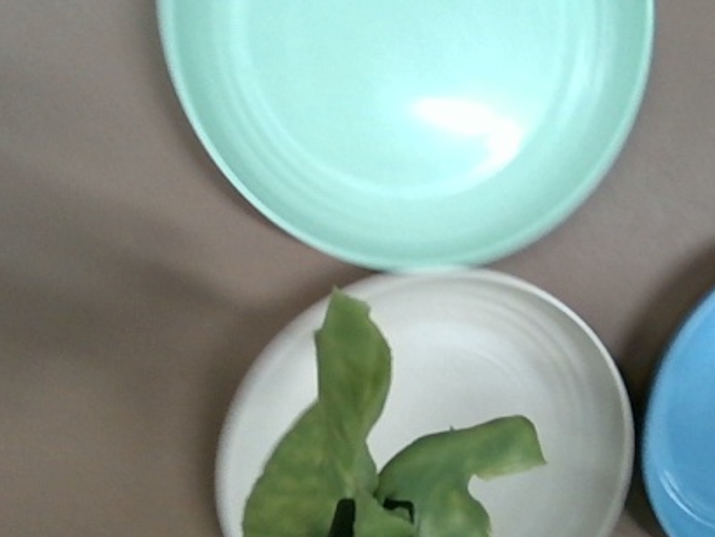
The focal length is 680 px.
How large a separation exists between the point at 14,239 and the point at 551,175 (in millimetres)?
228

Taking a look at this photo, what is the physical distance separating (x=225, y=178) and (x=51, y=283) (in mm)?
84

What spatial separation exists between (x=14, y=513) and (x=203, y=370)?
0.105 m

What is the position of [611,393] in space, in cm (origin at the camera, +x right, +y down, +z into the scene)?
(12.4, 6.1, 31.9)

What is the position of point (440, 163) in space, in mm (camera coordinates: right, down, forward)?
(37, -46, 300)

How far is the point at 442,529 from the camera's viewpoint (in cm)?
14.2

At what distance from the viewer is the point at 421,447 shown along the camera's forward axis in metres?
0.147

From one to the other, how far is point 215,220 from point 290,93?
0.062 m

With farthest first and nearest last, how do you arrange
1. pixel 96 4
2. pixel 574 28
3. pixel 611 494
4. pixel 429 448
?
1. pixel 611 494
2. pixel 574 28
3. pixel 96 4
4. pixel 429 448

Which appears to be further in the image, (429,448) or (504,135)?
(504,135)

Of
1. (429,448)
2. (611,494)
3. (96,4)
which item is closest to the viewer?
(429,448)

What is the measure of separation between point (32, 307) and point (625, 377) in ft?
0.921

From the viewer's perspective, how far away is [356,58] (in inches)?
11.30

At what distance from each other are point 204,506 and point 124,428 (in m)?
0.053

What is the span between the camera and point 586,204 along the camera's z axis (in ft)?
1.042

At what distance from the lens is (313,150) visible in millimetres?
289

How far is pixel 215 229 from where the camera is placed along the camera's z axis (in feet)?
0.976

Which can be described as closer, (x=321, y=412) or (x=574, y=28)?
(x=321, y=412)

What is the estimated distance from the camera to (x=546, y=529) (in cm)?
34.1

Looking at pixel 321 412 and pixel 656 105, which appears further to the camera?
pixel 656 105

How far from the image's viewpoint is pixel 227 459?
0.292 meters

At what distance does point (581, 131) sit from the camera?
29.9 centimetres

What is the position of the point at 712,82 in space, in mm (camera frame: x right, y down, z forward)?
(171, -90, 315)
